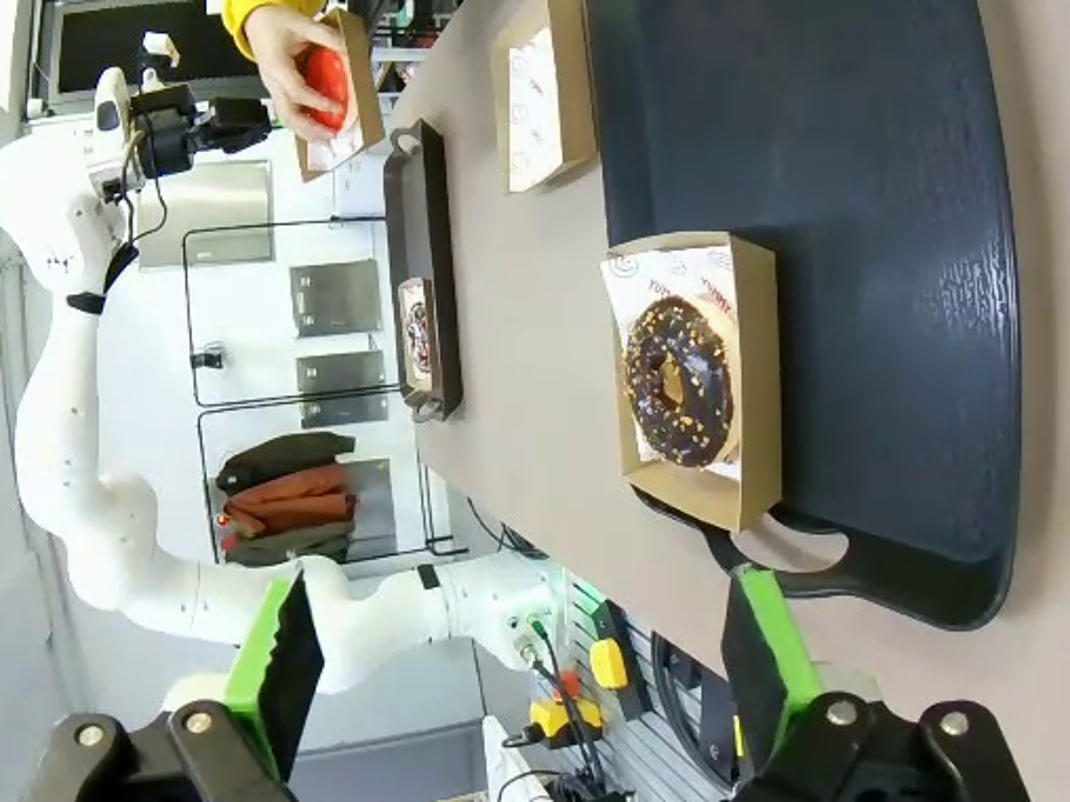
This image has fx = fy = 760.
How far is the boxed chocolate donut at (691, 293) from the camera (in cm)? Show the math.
Actual span ≈ 15.2 cm
Opposite edges: (686, 235), (706, 520)
Span in the image = √((706 − 686)² + (520 − 235)²) = 286 px
Depth = focal length × actual span / span in the image = 760 × 15.2 / 286 = 40.4 cm
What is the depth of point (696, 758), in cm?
73.3
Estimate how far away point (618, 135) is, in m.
0.461
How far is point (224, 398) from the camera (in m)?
4.220
